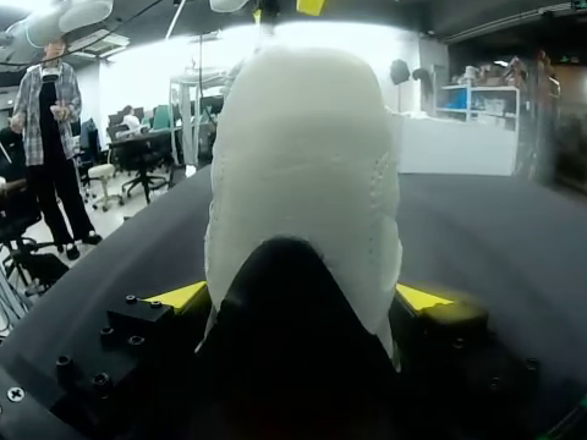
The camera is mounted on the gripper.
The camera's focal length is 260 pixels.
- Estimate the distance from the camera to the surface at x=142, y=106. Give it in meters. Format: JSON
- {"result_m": 3.92}
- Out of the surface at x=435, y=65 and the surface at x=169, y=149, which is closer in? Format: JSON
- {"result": "surface at x=169, y=149"}
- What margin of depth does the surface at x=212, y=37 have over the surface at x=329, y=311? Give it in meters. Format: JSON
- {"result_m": 3.48}
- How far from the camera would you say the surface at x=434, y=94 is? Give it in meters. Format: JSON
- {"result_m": 4.00}
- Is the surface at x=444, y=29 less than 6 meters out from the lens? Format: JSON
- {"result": true}
